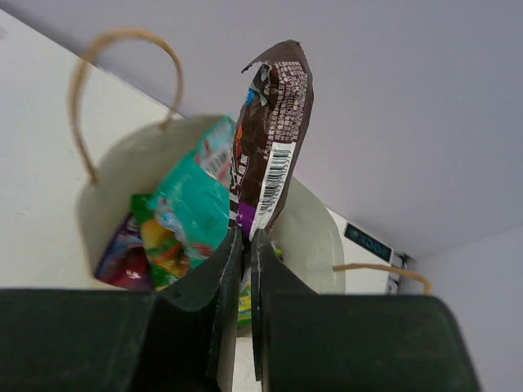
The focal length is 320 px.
Tell me how wide the small brown packet at x=274, y=114 is. Measure in cm. Round it. Tell me briefly.
=> The physical width of the small brown packet at x=274, y=114 comes out to 3 cm.
how long is the small brown packet at x=274, y=114
Measure in cm. Round it. Tell me briefly.
=> The estimated length of the small brown packet at x=274, y=114 is 8 cm.
